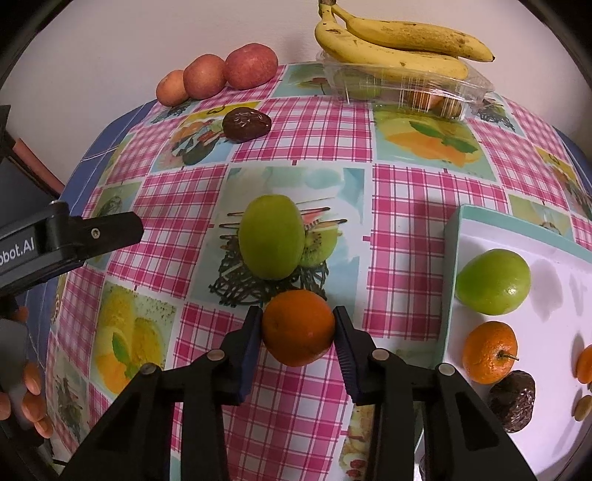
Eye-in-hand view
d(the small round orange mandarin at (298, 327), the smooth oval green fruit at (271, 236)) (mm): 48
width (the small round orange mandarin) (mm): 34
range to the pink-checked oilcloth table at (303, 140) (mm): 177
